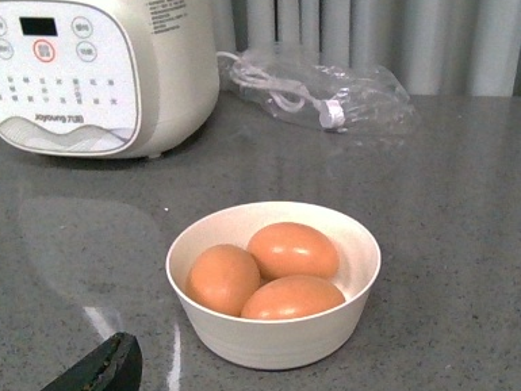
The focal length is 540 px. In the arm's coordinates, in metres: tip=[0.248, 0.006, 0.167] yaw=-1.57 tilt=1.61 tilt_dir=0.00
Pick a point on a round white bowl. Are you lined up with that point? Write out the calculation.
Round white bowl: at (274, 332)
Where the gripper would land if lowered vertically: below the picture
Offset right in the picture ≈ -0.025 m
Offset up in the picture ≈ 0.129 m
Picture right, in the arm's axes = (cos(yaw), sin(yaw)) = (cos(-1.57), sin(-1.57)) = (0.001, -1.000)
Picture up, in the arm's axes = (-sin(yaw), cos(yaw)) = (1.000, 0.001)
Move = offset right * picture right + offset up * picture up = -0.025 * (0.001, -1.000) + 0.129 * (1.000, 0.001) = (0.129, 0.025) m
Target = tip + move = (0.248, 0.006) + (0.129, 0.025) = (0.377, 0.031) m
Length of the move = sqrt(0.129^2 + 0.025^2) = 0.131 m
Lined up (within 0.02 m)? 0.131 >= 0.02, so no
